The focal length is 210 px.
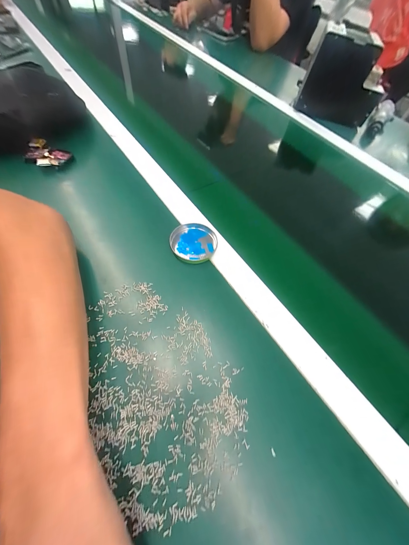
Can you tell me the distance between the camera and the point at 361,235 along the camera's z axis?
3.376 ft

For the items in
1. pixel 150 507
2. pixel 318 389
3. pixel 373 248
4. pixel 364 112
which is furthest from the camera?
pixel 373 248

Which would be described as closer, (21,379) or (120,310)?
(21,379)

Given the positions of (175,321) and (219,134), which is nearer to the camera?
(175,321)

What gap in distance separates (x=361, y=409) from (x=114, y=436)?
0.245 m

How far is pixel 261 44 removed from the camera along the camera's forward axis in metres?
0.804

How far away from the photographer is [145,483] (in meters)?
0.180

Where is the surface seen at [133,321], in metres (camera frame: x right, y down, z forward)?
(-0.082, 0.057, 0.247)

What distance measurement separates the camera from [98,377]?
0.216 meters

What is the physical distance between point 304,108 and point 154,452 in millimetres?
764

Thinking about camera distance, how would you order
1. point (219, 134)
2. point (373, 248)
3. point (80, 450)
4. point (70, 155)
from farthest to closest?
point (219, 134), point (373, 248), point (70, 155), point (80, 450)

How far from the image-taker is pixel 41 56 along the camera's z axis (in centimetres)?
58.4

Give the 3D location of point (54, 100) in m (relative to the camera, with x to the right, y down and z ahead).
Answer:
(-0.274, -0.313, 0.388)

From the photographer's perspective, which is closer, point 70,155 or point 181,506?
point 181,506

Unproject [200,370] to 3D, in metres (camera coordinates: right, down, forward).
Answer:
(-0.004, 0.105, 0.227)

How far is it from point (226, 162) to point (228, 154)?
56 millimetres

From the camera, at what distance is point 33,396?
0.471 ft

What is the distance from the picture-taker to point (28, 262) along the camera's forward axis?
0.185 m

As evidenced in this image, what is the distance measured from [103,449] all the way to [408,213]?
1.222 metres

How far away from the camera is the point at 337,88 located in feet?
1.688

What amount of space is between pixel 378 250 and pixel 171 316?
45.08 inches

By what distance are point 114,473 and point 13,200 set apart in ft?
0.888

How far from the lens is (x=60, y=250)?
20.9 centimetres
